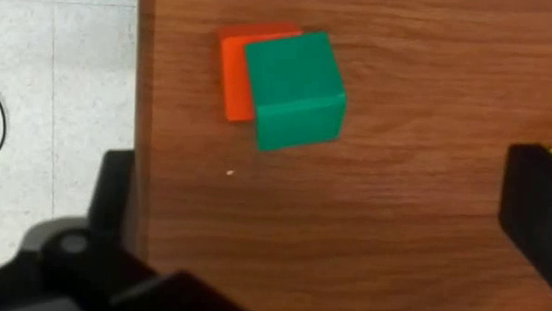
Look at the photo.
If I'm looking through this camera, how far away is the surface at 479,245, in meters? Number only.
0.303

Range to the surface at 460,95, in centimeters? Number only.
27.9

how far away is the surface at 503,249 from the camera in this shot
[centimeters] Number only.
30.4

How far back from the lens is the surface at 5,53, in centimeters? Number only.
96.0

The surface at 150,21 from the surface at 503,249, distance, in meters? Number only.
0.178

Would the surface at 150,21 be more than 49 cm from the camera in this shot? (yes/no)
no

